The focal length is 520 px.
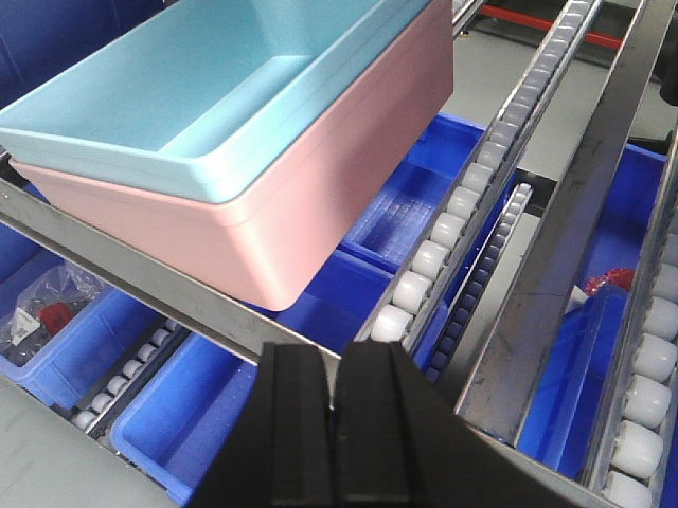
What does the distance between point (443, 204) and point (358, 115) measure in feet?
0.469

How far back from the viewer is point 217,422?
0.868 metres

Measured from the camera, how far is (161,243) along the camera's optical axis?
35.9 cm

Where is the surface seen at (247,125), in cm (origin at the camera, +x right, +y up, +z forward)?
(-4.7, 5.7, 27.1)

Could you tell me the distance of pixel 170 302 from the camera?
419 mm

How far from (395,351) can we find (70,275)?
3.212 feet

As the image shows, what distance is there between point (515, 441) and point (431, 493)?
267 millimetres

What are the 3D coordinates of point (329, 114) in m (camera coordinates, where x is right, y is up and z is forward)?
(-0.005, 0.076, 0.327)

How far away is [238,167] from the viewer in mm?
273

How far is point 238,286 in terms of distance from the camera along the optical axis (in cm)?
34.5

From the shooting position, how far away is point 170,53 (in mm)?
475

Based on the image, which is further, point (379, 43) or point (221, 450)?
point (379, 43)

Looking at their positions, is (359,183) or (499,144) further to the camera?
(499,144)

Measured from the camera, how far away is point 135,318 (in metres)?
0.938

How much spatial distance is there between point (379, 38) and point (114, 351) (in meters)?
0.780

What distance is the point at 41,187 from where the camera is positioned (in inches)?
16.04

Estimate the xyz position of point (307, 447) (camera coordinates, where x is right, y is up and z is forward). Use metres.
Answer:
(-0.004, -0.032, 0.079)

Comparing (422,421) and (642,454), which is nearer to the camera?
(422,421)

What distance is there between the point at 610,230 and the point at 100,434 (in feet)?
3.495

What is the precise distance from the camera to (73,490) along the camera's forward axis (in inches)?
41.22

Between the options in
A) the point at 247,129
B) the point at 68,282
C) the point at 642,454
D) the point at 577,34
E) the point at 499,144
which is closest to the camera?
the point at 247,129

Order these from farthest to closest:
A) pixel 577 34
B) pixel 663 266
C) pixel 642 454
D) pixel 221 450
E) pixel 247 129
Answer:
pixel 577 34 → pixel 663 266 → pixel 642 454 → pixel 247 129 → pixel 221 450
